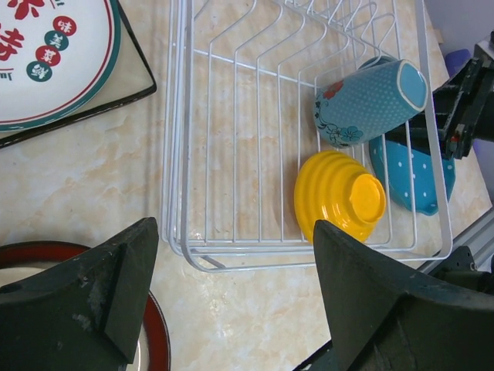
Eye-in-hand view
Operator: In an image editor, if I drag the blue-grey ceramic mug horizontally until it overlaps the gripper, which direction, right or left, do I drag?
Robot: left
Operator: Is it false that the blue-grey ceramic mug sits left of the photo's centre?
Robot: yes
